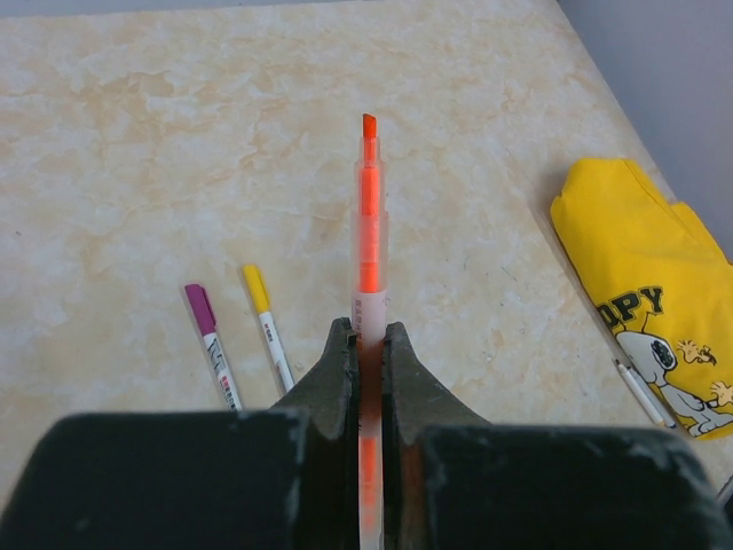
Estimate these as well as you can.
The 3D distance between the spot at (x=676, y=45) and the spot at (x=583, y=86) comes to 136 millimeters.
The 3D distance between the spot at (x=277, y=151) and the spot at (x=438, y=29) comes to 306 millimeters.
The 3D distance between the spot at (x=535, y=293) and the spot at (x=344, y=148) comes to 261 millimeters.
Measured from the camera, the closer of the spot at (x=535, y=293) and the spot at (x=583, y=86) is the spot at (x=535, y=293).
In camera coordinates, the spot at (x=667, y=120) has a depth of 680 millimeters.
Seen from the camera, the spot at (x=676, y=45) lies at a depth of 640 millimeters.
